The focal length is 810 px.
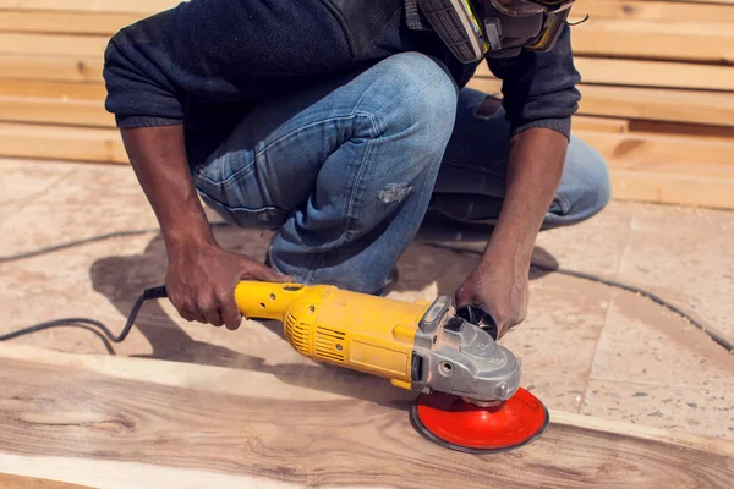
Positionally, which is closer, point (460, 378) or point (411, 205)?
point (460, 378)

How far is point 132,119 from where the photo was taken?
1800 mm

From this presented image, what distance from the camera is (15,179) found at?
3512 millimetres

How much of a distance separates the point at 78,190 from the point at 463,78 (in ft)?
6.32

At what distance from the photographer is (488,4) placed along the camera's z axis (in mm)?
1764

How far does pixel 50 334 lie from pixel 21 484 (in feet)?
2.81

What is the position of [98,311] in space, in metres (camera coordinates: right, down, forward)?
(-0.84, 0.21, 2.53)

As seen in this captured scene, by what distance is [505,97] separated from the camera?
229cm

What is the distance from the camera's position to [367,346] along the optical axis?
63.7 inches

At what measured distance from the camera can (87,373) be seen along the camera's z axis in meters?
1.92

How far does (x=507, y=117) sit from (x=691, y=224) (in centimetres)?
112

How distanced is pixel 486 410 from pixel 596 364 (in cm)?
67

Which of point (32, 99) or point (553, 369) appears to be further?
point (32, 99)

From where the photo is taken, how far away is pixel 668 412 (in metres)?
2.03

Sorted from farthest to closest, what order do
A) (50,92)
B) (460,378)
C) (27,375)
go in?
(50,92)
(27,375)
(460,378)

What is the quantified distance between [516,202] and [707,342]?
2.51 ft

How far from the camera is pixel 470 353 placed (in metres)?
1.56

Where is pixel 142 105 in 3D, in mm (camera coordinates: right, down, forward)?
(-493, -305, 1778)

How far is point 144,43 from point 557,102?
1.07 metres

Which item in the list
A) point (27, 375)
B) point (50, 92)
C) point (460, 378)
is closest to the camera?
point (460, 378)

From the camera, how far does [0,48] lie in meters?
3.60

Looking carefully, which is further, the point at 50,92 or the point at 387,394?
the point at 50,92

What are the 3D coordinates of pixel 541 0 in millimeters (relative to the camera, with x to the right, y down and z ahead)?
(359, -502, 1668)
